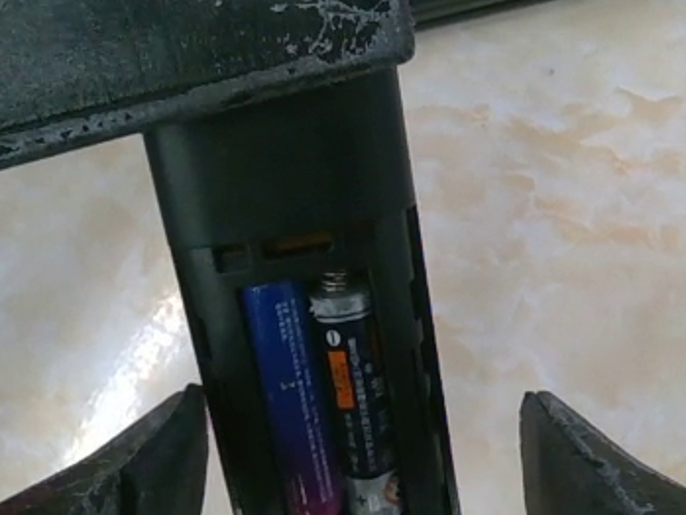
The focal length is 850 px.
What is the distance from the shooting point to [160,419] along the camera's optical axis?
0.411ft

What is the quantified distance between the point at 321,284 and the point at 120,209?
0.891ft

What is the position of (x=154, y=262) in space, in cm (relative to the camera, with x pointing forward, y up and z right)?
(37.7, -0.2, -8.2)

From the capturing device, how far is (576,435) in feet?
0.385

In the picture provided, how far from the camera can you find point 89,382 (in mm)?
372

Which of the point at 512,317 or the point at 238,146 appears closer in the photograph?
the point at 238,146

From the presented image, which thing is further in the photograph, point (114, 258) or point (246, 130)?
point (114, 258)

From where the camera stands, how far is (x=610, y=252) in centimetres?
34.2

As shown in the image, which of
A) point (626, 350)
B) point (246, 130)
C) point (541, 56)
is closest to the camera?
point (246, 130)

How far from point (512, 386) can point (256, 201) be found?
9.25 inches

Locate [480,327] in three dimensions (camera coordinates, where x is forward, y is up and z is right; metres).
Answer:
(0.346, -0.029, 0.057)

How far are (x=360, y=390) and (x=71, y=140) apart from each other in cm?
5.8

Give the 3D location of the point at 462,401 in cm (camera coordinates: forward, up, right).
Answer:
(34.1, -5.9, 4.9)

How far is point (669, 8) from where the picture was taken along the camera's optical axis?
0.358 m

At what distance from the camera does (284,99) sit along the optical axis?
124mm

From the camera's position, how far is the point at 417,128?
367 millimetres

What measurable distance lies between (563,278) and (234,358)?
0.235 metres

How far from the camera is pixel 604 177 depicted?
34.9cm

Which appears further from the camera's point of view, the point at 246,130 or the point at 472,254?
the point at 472,254

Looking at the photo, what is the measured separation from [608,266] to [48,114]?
0.274 metres

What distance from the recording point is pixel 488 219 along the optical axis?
354 millimetres

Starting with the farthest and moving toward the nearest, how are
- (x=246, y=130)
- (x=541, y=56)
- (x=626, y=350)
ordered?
(x=541, y=56) → (x=626, y=350) → (x=246, y=130)
